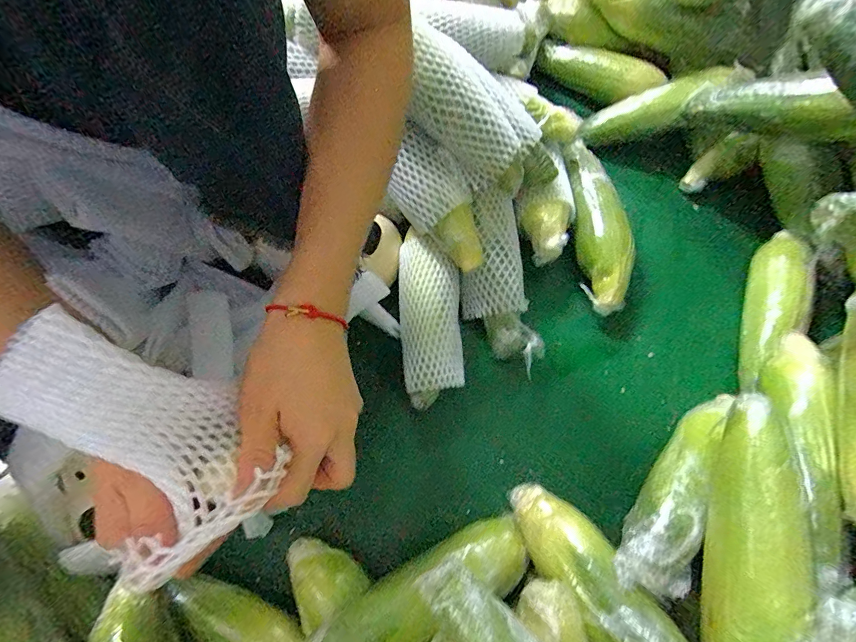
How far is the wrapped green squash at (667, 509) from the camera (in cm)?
35.2
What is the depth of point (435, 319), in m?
0.418
